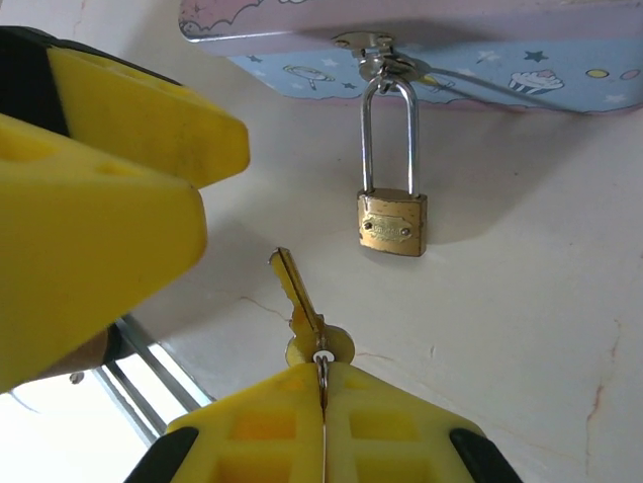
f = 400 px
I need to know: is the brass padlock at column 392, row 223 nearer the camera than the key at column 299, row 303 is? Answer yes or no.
No.
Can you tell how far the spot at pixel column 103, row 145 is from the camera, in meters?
0.123 m.
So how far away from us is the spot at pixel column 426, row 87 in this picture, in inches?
6.3 in.
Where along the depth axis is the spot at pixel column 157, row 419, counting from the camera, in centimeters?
25.9 cm.
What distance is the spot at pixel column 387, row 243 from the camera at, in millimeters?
174 mm.
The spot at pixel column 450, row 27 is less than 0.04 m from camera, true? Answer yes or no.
No.
